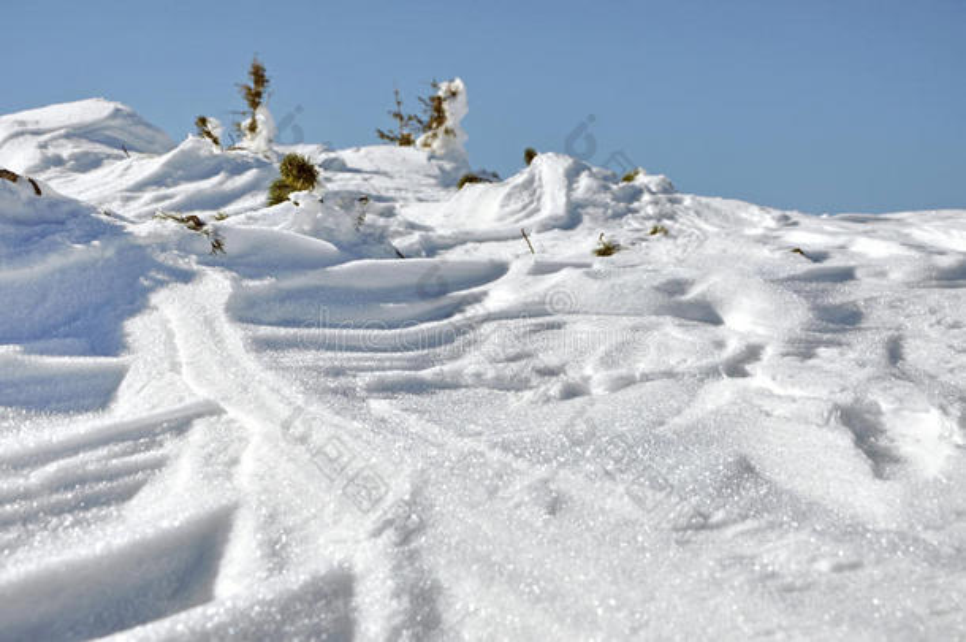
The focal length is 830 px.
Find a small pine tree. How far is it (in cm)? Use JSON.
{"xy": [254, 95], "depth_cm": 465.9}
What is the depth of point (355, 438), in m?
1.716
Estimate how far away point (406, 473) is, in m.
1.654
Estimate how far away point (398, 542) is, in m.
1.573
